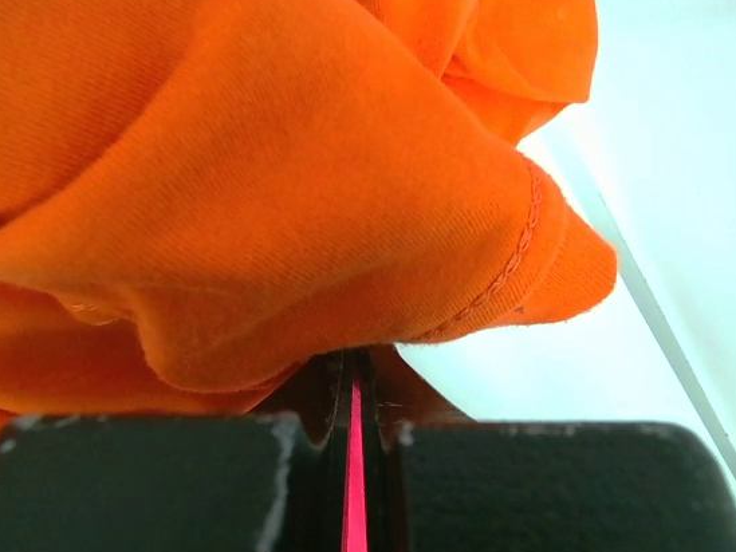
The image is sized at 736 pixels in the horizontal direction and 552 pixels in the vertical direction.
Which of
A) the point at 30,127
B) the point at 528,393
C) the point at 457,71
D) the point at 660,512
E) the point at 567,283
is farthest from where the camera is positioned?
the point at 528,393

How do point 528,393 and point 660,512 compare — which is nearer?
point 660,512

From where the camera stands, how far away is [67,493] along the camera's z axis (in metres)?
0.032

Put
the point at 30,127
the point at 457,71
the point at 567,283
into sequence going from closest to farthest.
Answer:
the point at 30,127
the point at 567,283
the point at 457,71

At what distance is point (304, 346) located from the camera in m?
0.081

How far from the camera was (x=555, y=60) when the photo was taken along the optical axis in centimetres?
15.0

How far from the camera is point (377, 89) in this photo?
6.9 centimetres

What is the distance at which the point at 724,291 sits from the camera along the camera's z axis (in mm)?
338

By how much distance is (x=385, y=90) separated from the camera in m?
0.069

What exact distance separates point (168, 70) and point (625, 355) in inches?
14.80

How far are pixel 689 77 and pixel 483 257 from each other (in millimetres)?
227

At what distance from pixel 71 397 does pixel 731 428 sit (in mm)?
555

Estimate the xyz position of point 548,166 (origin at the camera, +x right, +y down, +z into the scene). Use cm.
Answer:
(10.7, -6.4, 30.7)

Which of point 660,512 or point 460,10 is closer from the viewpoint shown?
point 660,512

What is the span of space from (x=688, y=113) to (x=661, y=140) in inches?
0.97

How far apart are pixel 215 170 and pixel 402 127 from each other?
0.085 feet

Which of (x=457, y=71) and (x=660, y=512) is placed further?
(x=457, y=71)

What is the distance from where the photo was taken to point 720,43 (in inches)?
8.59

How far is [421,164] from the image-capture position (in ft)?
0.233

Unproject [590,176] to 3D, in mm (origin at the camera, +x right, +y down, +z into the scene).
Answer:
(141, -63, 330)

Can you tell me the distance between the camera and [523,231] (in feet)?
0.264

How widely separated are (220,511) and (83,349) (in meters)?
0.082

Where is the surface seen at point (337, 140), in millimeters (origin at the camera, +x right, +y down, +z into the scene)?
(-4, -17, 66)
